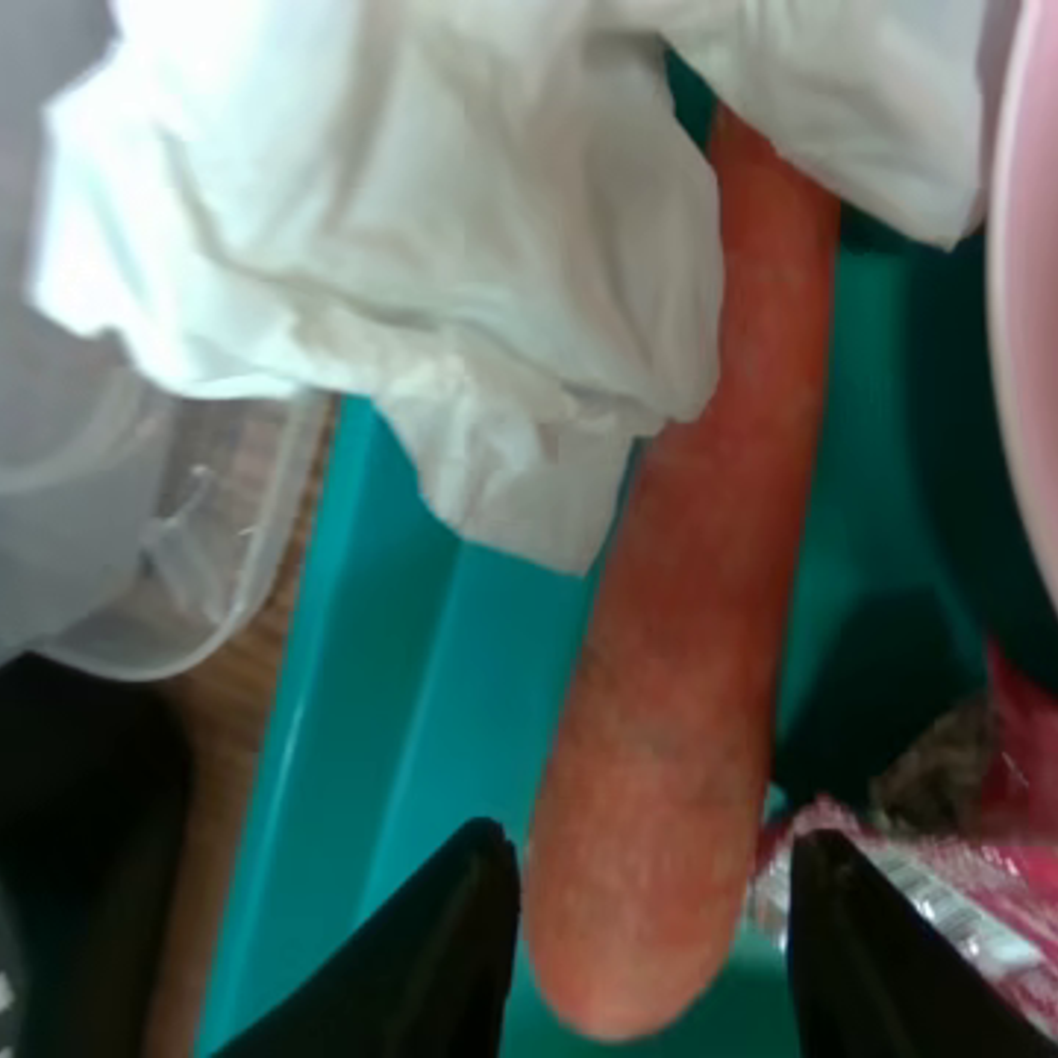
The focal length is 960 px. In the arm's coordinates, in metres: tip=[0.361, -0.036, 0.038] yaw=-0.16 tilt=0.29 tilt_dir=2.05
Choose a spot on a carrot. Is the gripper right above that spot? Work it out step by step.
Carrot: at (648, 806)
Going straight down, the gripper lands at: (673, 786)
Offset right in the image ≈ -0.004 m
Offset up in the image ≈ -0.003 m
Image right, in the arm's axes = (cos(yaw), sin(yaw)) = (cos(-0.16), sin(-0.16)) = (0.987, -0.159)
Image up, in the arm's axes = (-sin(yaw), cos(yaw)) = (0.159, 0.987)
Move = offset right × image right + offset up × image up = -0.004 × (0.987, -0.159) + (-0.003) × (0.159, 0.987) = (-0.004, -0.002) m
New position = tip + move = (0.361, -0.036) + (-0.004, -0.002) = (0.357, -0.038) m
Length of the move = √((-0.004)² + (-0.002)²) = 0.004 m
Lined up (within 0.02 m)? 0.004 < 0.02, so yes
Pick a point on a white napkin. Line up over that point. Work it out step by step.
White napkin: at (380, 204)
Going straight down, the gripper lands at: (673, 786)
Offset right in the image ≈ -0.024 m
Offset up in the image ≈ 0.064 m
Image right, in the arm's axes = (cos(yaw), sin(yaw)) = (cos(-0.16), sin(-0.16)) = (0.987, -0.159)
Image up, in the arm's axes = (-sin(yaw), cos(yaw)) = (0.159, 0.987)
Move = offset right × image right + offset up × image up = -0.024 × (0.987, -0.159) + 0.064 × (0.159, 0.987) = (-0.014, 0.067) m
New position = tip + move = (0.361, -0.036) + (-0.014, 0.067) = (0.347, 0.031) m
Length of the move = √((-0.014)² + 0.067²) = 0.068 m
Already lined up (within 0.02 m)? 0.068 ≥ 0.02, so no
